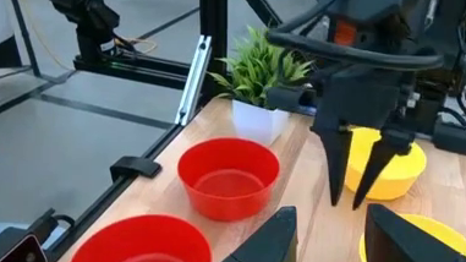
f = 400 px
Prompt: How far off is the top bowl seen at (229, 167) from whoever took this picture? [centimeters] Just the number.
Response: 52.3

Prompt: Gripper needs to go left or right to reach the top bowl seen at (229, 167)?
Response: left

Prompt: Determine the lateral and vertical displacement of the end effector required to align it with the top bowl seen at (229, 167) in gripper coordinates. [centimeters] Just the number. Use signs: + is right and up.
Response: -9.1, -14.7

